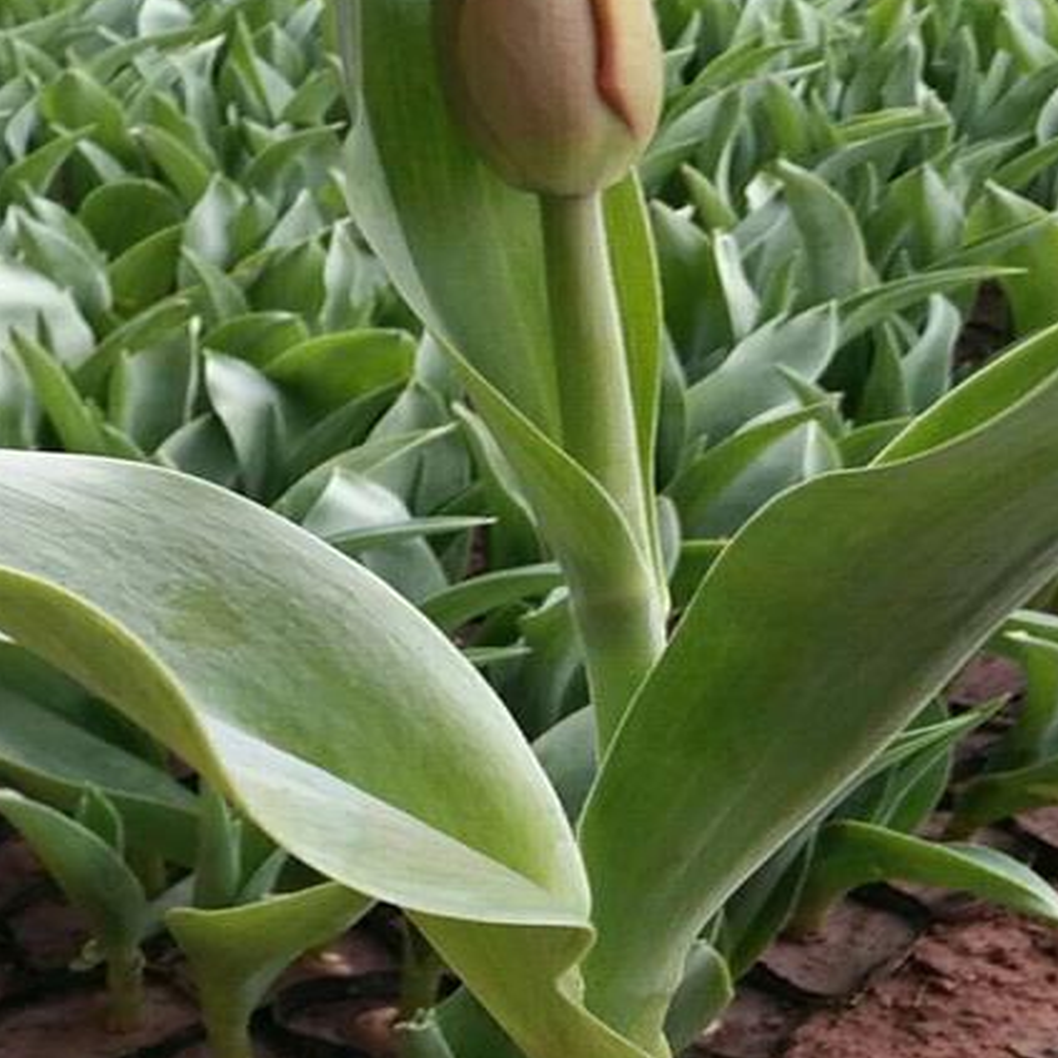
In the real scene, the thick green stem at pixel <602, 455> and the red and yellow tulip bud at pixel <537, 13> are separated by 9 cm, point to point.
Looking through the camera, the red and yellow tulip bud at pixel <537, 13> is about 56 cm away.
The z-distance from the camera to the thick green stem at pixel <602, 455> is 62 cm.
